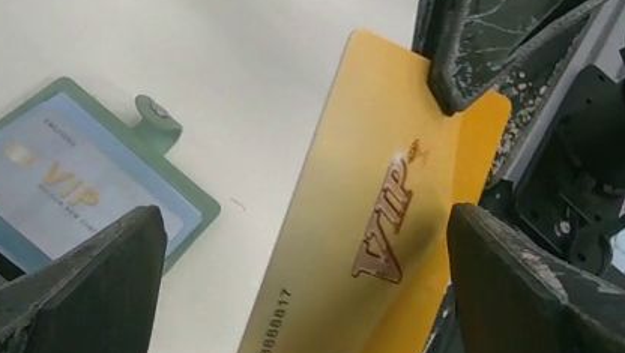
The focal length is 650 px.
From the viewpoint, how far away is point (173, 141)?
12.87 inches

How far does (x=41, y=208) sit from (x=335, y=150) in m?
0.190

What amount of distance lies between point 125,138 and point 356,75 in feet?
0.690

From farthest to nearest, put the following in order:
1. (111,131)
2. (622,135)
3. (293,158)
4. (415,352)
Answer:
(622,135) → (293,158) → (111,131) → (415,352)

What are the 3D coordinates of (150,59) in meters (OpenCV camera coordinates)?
(-0.088, -0.064, 0.350)

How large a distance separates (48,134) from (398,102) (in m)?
0.211

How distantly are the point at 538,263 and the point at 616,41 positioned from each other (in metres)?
0.548

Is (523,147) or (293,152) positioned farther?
(523,147)

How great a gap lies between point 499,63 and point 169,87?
0.238 metres

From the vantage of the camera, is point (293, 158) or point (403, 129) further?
point (293, 158)

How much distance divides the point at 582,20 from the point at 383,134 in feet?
1.741

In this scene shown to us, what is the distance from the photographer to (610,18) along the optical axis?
23.44 inches

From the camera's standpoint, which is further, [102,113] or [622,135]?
[622,135]

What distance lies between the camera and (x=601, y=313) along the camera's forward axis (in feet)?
0.275

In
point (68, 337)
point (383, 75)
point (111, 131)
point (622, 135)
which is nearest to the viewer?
point (68, 337)

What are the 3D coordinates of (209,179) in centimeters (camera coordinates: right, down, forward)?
(-5.2, 0.1, 33.2)

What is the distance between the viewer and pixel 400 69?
13.3 cm

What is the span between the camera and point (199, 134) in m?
0.341

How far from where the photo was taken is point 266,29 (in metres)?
0.397

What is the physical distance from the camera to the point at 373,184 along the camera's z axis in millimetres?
137

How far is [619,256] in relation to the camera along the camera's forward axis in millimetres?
436

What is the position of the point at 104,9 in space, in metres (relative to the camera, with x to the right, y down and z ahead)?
(-0.115, -0.092, 0.352)

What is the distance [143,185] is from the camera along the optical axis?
0.305 metres
